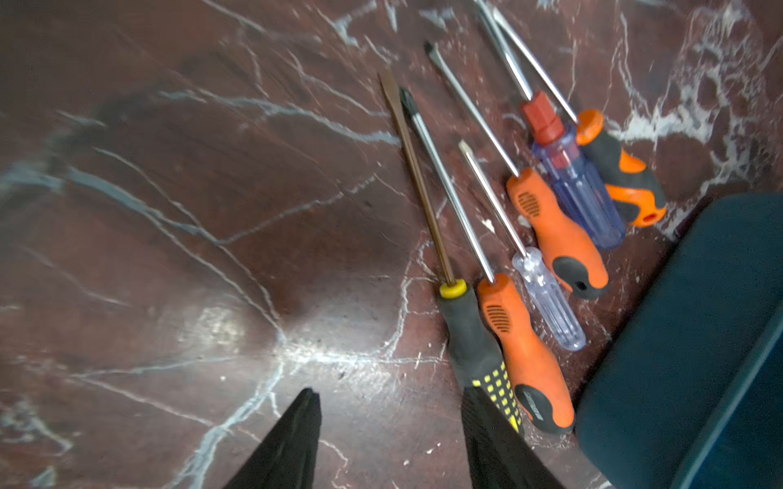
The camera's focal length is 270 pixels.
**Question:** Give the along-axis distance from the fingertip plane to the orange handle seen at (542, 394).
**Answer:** 0.036 meters

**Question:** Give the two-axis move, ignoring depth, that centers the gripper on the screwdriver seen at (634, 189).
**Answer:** right 0.134 meters, up 0.045 meters

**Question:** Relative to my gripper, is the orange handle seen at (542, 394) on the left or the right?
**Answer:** right

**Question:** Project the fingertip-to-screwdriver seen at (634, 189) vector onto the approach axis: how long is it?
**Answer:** 0.085 meters

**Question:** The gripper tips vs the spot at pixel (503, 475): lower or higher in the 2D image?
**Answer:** higher

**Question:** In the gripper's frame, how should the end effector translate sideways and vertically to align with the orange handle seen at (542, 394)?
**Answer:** right 0.083 meters, down 0.049 meters

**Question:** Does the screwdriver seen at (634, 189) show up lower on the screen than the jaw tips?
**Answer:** no

